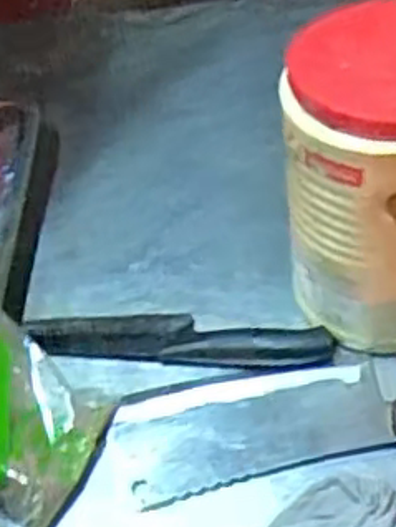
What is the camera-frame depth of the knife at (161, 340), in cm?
71.8
